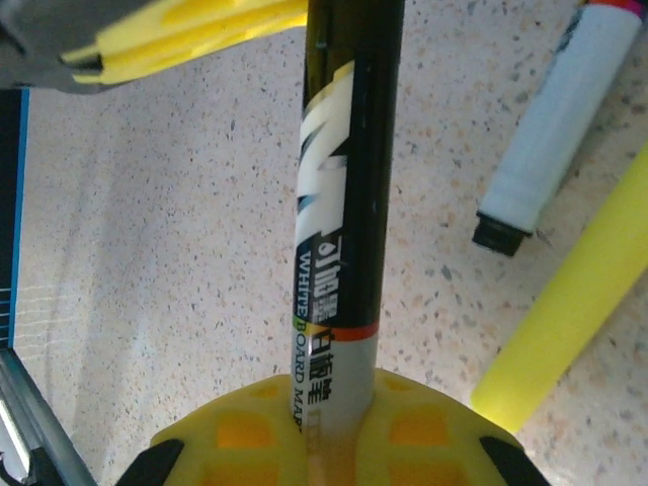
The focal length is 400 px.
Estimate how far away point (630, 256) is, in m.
0.093
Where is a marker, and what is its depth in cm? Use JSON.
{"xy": [603, 27], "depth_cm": 9.2}
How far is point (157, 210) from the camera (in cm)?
26.0
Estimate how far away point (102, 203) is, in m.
0.319
